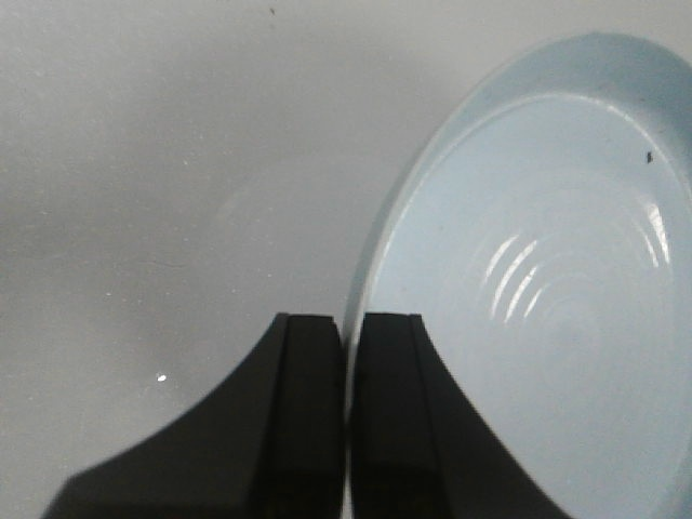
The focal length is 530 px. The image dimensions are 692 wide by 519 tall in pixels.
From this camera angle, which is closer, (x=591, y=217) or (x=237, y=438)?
(x=237, y=438)

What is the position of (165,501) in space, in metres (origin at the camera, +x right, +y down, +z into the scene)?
(-0.020, 0.030, 0.061)

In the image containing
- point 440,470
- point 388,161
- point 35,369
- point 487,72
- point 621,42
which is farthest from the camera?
point 487,72

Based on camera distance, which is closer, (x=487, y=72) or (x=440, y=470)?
(x=440, y=470)

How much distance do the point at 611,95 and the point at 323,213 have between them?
0.362ft

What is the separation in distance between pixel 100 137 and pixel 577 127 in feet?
0.514

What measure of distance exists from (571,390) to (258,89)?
15.5 cm

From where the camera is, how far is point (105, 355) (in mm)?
183

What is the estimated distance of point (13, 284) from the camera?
0.173 meters

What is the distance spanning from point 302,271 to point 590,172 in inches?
4.33

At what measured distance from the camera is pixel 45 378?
0.176 metres

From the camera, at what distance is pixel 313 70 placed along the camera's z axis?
0.718 feet

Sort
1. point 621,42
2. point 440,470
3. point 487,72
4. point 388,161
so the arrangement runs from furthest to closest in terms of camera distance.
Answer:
point 487,72, point 388,161, point 621,42, point 440,470

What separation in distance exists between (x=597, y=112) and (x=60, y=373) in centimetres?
19.1

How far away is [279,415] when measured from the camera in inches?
3.18

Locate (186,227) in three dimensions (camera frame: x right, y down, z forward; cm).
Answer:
(-5.9, -0.3, 19.6)

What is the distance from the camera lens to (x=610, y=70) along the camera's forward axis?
155mm

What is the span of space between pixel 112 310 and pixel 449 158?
0.411 feet

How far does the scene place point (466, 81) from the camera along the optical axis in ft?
0.821

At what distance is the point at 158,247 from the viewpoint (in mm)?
191

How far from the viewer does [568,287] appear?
0.162 meters

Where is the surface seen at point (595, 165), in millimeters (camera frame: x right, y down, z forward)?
(76, -21, 164)

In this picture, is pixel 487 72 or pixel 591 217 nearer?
pixel 591 217
